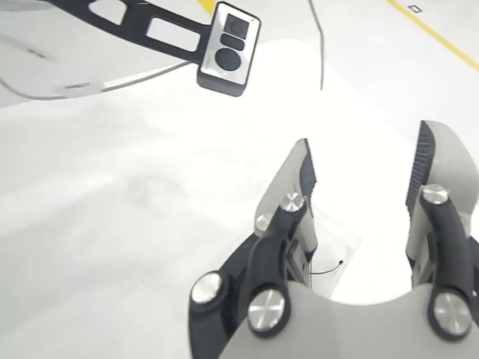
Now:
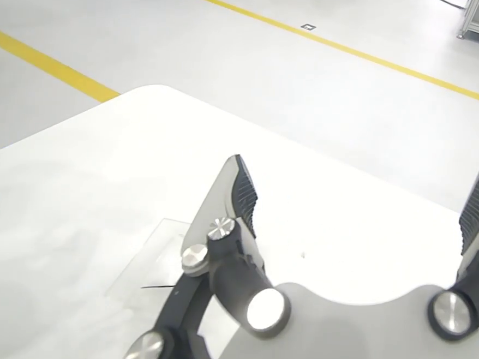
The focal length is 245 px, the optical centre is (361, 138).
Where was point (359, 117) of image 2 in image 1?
[439, 121]
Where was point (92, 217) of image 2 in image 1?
[235, 162]
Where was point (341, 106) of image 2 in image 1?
[424, 103]
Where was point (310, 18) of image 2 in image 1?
out of view
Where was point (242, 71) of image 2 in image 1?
[341, 36]
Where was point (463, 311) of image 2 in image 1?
on the gripper
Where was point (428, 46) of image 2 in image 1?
out of view
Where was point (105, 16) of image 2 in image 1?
out of view
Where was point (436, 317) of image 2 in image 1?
on the gripper
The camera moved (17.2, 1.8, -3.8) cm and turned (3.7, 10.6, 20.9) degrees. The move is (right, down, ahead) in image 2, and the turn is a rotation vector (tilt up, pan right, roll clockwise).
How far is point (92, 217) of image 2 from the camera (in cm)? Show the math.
In image 1: (235, 162)
Lens distortion: small
With the camera's turn undone = (235, 162) rotated by (-3.7, -10.6, -20.9) degrees = (193, 240)
Disparity in x = 193 - 92 = 101 px
Pixels from centre = 193 - 361 = -168 px
Depth = (focal length * move right - pixels from centre * move ahead) / disparity = (245 * 17.2 - (-168) * (-3.8)) / 101 = (4214 - 638.4) / 101 = 3575.6 / 101 = 35.4 cm
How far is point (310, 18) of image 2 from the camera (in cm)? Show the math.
In image 1: out of view, so can't triangulate
Estimated depth ≈ 266.3 cm
